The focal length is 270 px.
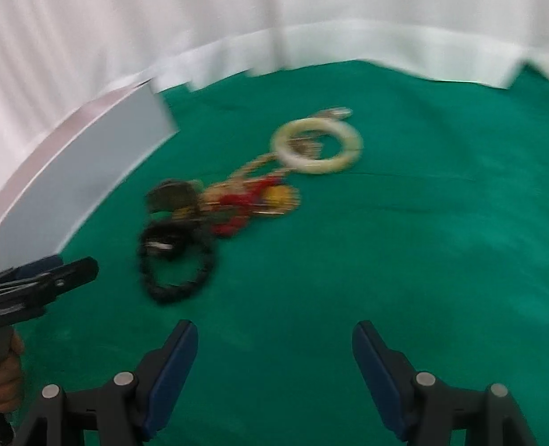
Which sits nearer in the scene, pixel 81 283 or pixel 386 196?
pixel 81 283

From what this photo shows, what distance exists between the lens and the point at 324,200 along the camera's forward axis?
21.1 centimetres

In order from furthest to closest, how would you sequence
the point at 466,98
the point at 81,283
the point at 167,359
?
1. the point at 466,98
2. the point at 81,283
3. the point at 167,359

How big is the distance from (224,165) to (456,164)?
8.98 inches

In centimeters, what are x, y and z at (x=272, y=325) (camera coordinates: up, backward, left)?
(-6.1, -15.4, 0.1)

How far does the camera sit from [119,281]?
0.699 ft

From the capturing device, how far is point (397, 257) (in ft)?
0.530

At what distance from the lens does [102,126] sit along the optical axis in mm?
284

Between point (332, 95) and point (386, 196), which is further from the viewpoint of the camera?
point (332, 95)

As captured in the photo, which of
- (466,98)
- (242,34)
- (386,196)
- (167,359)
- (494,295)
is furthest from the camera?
(242,34)

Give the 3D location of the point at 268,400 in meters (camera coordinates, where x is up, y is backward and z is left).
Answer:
(-0.095, -0.124, 0.003)

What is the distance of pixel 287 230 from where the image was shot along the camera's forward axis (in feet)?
0.659

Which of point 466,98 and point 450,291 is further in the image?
point 466,98

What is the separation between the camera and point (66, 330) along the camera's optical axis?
0.189m

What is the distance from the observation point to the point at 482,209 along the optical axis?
6.37 inches

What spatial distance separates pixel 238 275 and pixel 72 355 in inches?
6.74

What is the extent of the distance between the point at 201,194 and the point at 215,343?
5.77 inches

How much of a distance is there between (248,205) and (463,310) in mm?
171

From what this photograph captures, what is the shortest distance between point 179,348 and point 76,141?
12.24 inches

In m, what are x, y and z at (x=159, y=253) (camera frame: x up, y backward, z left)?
(-0.022, -0.200, 0.090)

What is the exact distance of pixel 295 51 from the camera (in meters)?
0.425

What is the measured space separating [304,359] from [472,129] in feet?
0.894

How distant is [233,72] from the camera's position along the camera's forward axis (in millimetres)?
515
